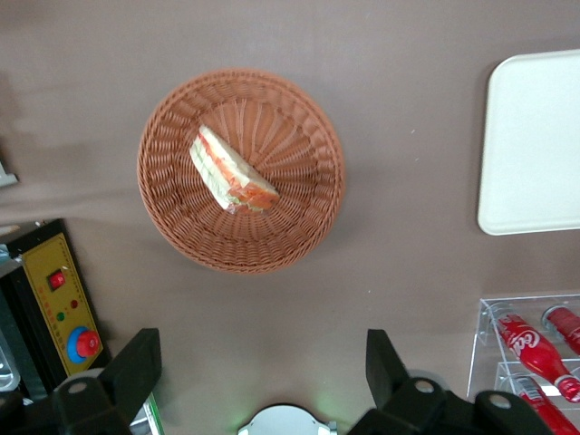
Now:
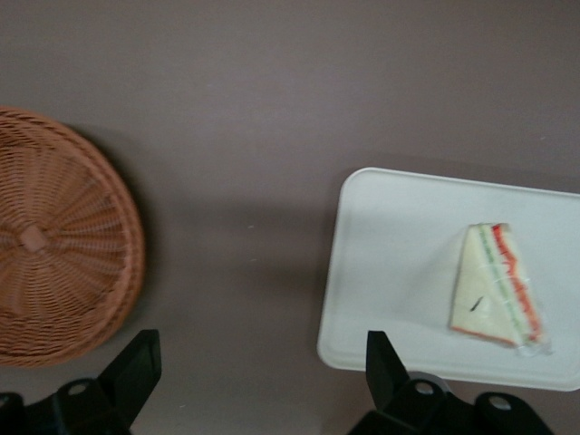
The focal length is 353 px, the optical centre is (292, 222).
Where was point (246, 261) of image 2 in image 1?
[412, 161]
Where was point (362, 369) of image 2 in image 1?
[516, 232]
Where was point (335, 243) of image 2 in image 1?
[486, 130]
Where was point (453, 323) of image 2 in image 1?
out of view
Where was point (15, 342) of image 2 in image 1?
[249, 256]
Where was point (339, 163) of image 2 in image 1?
[484, 59]
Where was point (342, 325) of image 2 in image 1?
[495, 199]
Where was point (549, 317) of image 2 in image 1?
out of view
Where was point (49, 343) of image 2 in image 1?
[274, 253]
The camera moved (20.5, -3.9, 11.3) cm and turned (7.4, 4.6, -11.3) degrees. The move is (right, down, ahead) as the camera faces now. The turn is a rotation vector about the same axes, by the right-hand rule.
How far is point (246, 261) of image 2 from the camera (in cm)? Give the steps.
Match in image 1: (412, 161)
Lens distortion: small
Without the rotation = (412, 161) rotated by (-7.4, -4.6, 11.3) degrees = (385, 229)
Shift in x = 385 - 246 = 139 px
Pixels from centre = 385 - 292 = 93 px
Depth = (focal length * move right - pixels from centre * move ahead) / shift = (353 * 20.5 - 93 * 11.3) / 139 = (7236.5 - 1050.9) / 139 = 6185.6 / 139 = 44.5 cm
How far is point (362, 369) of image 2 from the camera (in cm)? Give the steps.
Match in image 1: (516, 232)
Lens distortion: small
Without the rotation = (516, 232) rotated by (-7.4, -4.6, 11.3) degrees = (472, 316)
Shift in x = 472 - 362 = 110 px
Pixels from centre = 472 - 292 = 180 px
Depth = (focal length * move right - pixels from centre * move ahead) / shift = (353 * 20.5 - 180 * 11.3) / 110 = (7236.5 - 2034) / 110 = 5202.5 / 110 = 47.3 cm
